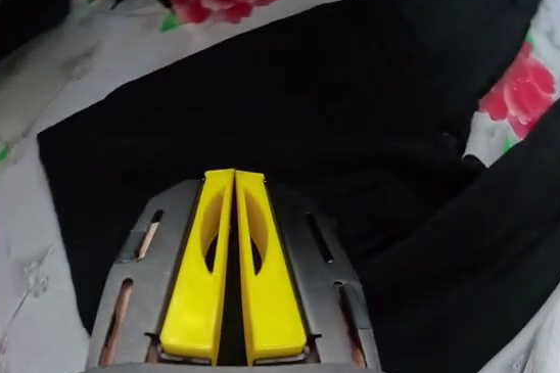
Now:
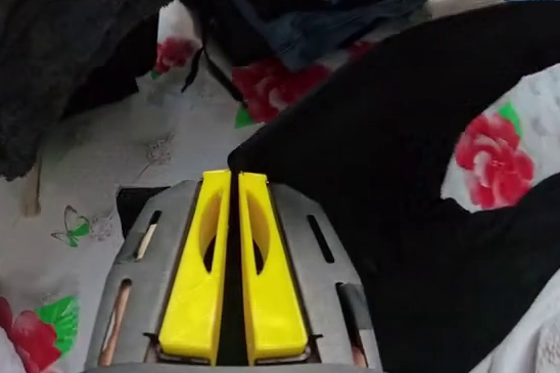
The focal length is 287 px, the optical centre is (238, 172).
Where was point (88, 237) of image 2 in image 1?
[5, 162]
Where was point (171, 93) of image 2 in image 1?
[101, 12]
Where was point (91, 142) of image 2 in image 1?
[24, 71]
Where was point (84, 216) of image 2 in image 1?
[5, 141]
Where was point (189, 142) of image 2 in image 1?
[110, 54]
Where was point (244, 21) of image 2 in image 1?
out of view
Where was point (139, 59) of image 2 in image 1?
out of view
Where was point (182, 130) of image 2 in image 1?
[105, 44]
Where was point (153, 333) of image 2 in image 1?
on the gripper
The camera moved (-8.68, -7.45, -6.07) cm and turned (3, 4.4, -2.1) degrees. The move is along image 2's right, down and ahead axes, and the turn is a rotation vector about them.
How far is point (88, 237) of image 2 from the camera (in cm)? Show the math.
Match in image 1: (5, 162)
Lens distortion: too large to triangulate
Estimated depth ~ 26.9 cm
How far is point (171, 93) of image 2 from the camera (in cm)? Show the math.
Match in image 1: (101, 12)
Lens distortion: too large to triangulate
Estimated depth ~ 33.0 cm
